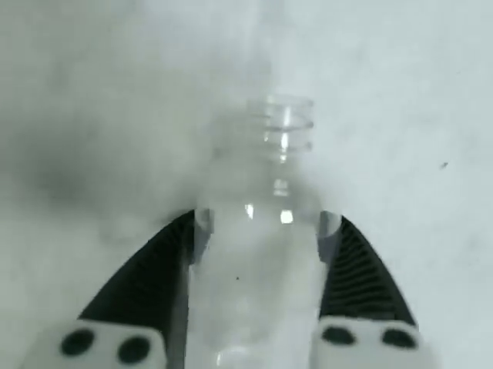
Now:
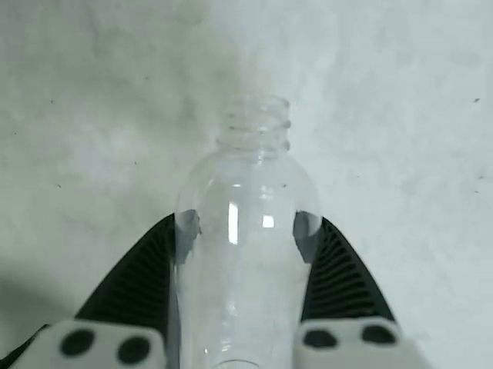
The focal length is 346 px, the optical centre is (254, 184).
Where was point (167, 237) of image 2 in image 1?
on the gripper
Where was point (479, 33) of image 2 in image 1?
[424, 79]
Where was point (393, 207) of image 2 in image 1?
hidden
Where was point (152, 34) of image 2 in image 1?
[45, 145]
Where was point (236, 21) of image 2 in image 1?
[136, 115]
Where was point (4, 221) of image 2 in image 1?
out of view
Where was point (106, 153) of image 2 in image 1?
[26, 278]
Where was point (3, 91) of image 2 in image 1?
out of view
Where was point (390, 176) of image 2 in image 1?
hidden
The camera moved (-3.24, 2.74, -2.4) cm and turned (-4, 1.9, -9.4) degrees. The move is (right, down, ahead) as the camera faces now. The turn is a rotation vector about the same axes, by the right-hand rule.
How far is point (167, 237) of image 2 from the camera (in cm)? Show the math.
Match in image 1: it moves with the camera, so can't triangulate
Depth ≈ 11.9 cm
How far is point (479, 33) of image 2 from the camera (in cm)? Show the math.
Match in image 1: (424, 79)
Lens distortion: small
With the camera's turn undone = (424, 79) rotated by (4, -1.9, 9.4) degrees = (430, 83)
Disparity in y = 83 − 33 = 50 px
Pixels from centre = 83 − 184 = -101 px
Depth = (focal length × move down − pixels from centre × move ahead) ÷ disparity = (346 × 2.74 − (-101) × (-2.4)) ÷ 50 = (948.04 − 242.4) ÷ 50 = 705.64 ÷ 50 = 14.1 cm
